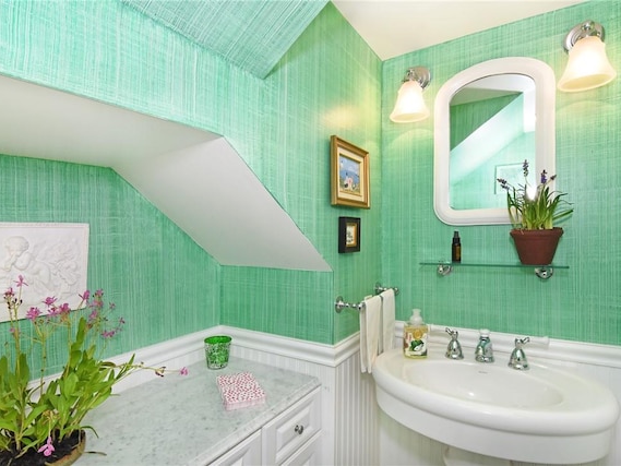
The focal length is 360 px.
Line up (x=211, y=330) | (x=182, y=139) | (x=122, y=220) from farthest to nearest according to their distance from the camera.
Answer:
(x=211, y=330)
(x=122, y=220)
(x=182, y=139)

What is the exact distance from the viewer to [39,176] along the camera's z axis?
3.50 feet

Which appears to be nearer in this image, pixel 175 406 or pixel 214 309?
pixel 175 406

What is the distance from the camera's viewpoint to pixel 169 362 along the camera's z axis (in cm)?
142

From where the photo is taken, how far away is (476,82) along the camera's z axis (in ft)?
5.25

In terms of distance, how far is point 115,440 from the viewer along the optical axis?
954 millimetres

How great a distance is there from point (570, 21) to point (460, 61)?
0.41m

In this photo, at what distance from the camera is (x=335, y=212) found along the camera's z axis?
1.42 metres

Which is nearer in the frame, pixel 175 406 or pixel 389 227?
pixel 175 406

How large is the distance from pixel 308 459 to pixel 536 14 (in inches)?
77.0

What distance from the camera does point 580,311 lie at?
1388 millimetres

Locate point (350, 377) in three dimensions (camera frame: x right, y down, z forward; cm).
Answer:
(16, 59, 146)

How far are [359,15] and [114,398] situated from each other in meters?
1.68

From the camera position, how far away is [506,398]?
1.33 m

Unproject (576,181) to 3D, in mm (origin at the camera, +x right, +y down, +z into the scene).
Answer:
(1031, -199, 1396)

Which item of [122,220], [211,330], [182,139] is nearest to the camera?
[182,139]

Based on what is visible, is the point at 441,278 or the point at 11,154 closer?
the point at 11,154

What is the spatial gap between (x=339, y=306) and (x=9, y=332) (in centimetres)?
103

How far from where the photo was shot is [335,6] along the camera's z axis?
1.39 metres

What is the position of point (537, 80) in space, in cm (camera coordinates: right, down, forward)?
(92, -62, 146)

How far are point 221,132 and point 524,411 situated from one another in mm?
1157

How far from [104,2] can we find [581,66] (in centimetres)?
147

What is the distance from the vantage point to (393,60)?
70.7 inches
